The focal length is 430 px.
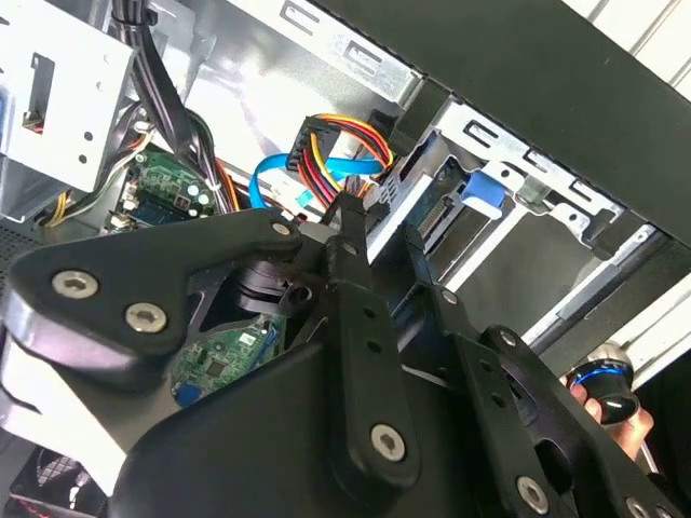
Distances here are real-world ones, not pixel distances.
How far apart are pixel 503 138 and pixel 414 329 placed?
0.075m

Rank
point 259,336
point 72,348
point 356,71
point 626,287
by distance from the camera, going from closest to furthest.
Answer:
point 72,348
point 356,71
point 626,287
point 259,336

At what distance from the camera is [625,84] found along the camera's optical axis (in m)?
0.131

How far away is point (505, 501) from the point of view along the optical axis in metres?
0.064

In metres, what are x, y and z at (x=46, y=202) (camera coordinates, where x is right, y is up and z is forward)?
(-0.142, 0.026, 0.203)

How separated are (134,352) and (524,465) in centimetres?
6.4

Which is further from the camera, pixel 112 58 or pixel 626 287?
pixel 626 287

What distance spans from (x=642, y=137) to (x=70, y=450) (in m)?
0.174

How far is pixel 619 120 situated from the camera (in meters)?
0.137

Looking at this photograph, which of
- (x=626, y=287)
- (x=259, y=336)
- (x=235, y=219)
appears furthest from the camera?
(x=259, y=336)

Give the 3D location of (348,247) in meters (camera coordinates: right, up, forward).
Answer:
(0.001, 0.003, 0.116)

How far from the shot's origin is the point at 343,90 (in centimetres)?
30.1

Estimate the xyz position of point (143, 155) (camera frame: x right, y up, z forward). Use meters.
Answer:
(-0.146, 0.074, 0.311)

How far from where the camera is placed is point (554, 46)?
0.415ft

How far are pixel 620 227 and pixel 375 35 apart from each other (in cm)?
11.7

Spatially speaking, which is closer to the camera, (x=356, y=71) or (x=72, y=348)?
(x=72, y=348)

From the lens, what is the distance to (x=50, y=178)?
0.685 feet

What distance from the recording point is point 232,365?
1.400 ft

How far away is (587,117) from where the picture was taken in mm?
137

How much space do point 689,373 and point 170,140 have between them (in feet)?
2.379

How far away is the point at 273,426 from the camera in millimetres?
65

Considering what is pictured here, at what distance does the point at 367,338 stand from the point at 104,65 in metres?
0.134

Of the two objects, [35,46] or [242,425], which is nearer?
[242,425]
